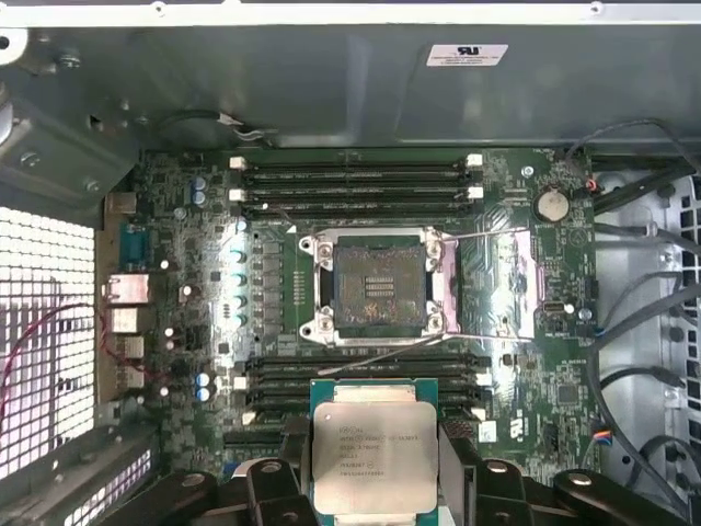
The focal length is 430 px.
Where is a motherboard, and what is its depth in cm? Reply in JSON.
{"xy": [296, 265], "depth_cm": 28.3}
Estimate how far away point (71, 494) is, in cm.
19.1
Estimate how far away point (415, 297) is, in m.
0.278
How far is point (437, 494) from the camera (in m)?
0.145
